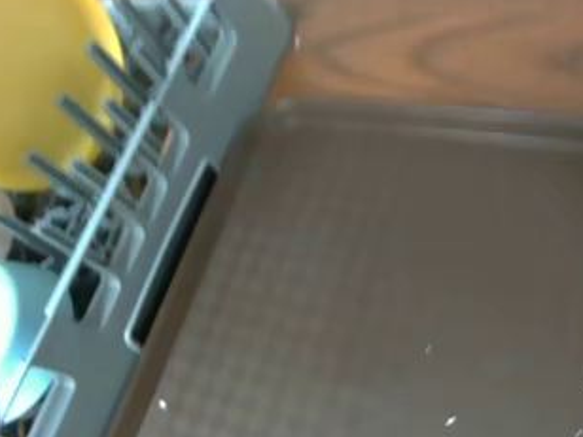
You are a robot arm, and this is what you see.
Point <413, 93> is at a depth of 0.465 m.
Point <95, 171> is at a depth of 0.480 m.
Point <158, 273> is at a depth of 0.444 m.
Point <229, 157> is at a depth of 0.487 m.
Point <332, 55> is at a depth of 0.515 m.
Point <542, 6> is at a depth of 0.453 m.
